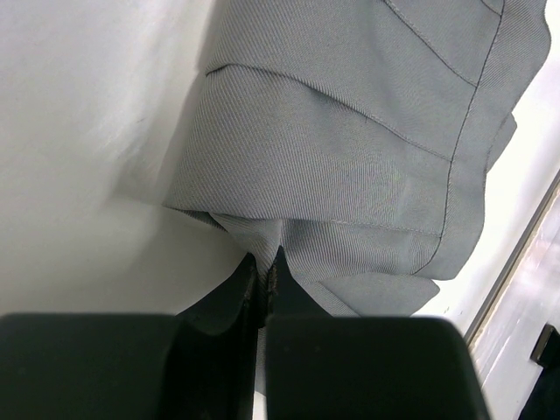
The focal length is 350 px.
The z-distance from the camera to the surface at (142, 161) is 4 inches.
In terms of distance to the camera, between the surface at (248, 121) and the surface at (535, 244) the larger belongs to the surface at (535, 244).
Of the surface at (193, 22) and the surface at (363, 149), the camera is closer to the surface at (193, 22).
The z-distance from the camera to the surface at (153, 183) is 5 inches.
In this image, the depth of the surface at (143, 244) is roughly 5 inches.
